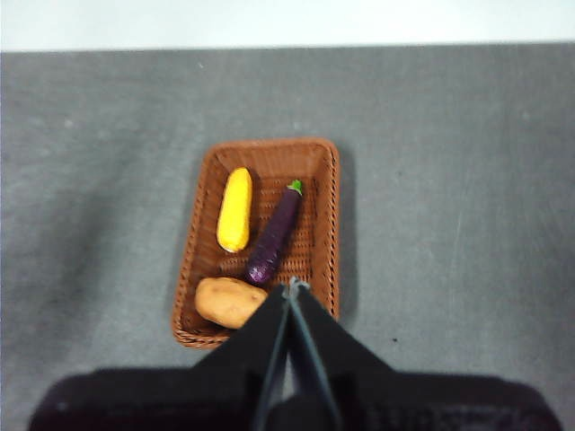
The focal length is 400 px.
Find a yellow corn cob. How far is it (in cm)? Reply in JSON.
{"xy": [236, 209], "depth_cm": 54.1}
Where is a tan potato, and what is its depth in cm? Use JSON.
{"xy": [231, 301], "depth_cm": 46.3}
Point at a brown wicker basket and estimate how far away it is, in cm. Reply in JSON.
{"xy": [314, 179], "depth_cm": 59.9}
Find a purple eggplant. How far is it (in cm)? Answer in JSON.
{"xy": [275, 236], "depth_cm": 52.0}
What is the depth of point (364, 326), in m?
0.503
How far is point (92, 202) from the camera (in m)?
0.631
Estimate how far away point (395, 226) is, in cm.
56.2
